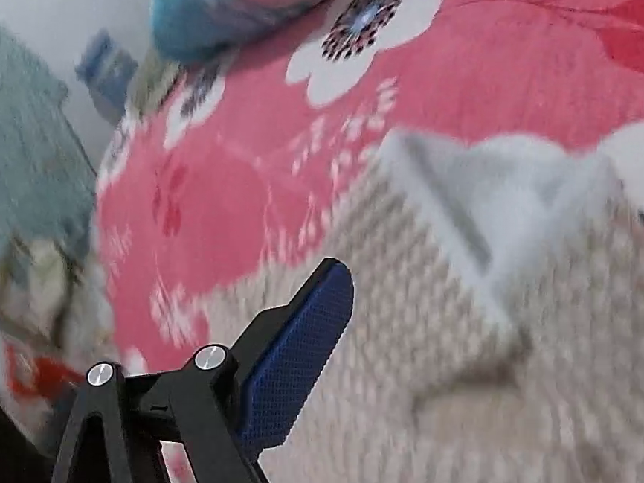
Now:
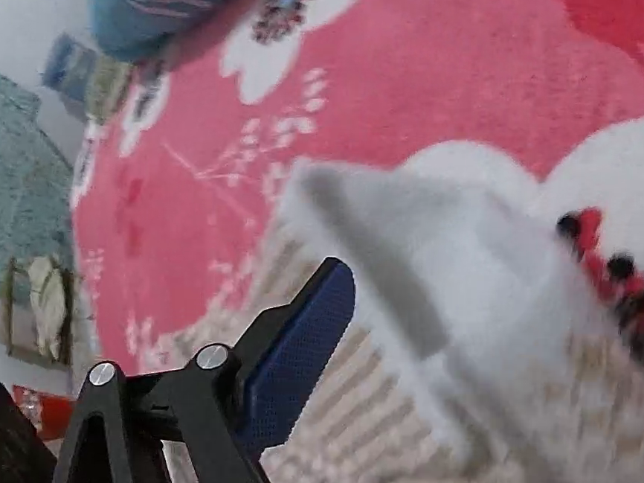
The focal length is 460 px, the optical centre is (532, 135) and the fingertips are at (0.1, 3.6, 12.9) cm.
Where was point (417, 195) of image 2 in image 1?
[482, 165]
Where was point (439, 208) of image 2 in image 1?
[498, 176]
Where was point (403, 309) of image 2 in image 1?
[470, 230]
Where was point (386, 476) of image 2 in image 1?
[423, 392]
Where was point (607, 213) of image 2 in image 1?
[626, 181]
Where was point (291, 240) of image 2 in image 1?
[381, 183]
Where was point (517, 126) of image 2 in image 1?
[560, 123]
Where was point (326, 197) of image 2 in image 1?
[415, 153]
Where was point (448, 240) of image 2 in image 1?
[504, 197]
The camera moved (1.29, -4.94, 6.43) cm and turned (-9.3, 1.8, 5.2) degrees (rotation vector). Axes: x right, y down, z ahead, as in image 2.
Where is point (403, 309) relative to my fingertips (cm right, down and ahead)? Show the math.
Same point in image 1: (470, 230)
Lens distortion: too large to triangulate
Depth by eye ≈ 15.7 cm
Right of the camera ≈ -4.8 cm
Down from the camera ≈ 6.4 cm
Offset = (right, down, depth) - fingertips = (-4.8, 6.4, 15.7) - (0.1, 3.6, 12.9) = (-4.9, 2.8, 2.8) cm
Between the fingers? no
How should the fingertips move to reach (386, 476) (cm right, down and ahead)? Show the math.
Same point in image 1: (423, 392)
Lens distortion: too large to triangulate
Depth by eye ≈ 14.5 cm
Right of the camera ≈ -6.1 cm
Down from the camera ≈ 14.2 cm
Offset = (right, down, depth) - fingertips = (-6.1, 14.2, 14.5) - (0.1, 3.6, 12.9) = (-6.2, 10.6, 1.6) cm
Between the fingers? no
